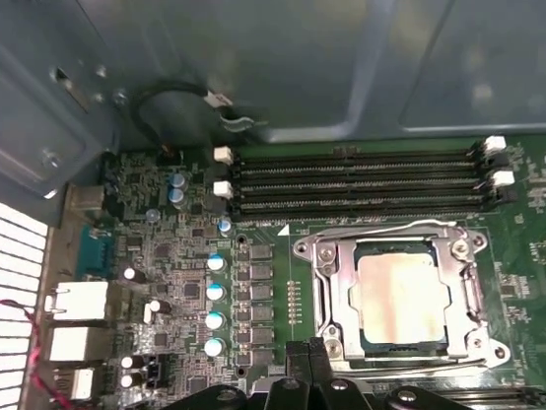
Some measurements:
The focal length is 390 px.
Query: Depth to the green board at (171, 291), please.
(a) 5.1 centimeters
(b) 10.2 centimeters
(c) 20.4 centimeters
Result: (c)
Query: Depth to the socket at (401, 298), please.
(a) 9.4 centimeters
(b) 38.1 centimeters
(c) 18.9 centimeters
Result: (c)
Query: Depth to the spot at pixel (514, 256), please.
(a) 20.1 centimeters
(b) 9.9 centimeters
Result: (a)
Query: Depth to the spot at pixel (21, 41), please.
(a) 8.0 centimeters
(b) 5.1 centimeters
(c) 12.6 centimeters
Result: (c)
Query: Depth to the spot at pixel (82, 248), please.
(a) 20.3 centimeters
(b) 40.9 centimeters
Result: (a)
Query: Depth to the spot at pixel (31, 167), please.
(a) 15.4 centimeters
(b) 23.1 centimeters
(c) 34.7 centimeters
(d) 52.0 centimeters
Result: (a)
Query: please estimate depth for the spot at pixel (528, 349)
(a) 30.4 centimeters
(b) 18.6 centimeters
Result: (b)
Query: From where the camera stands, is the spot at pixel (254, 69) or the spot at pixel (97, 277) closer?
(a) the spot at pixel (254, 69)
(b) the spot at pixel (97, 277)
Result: (a)
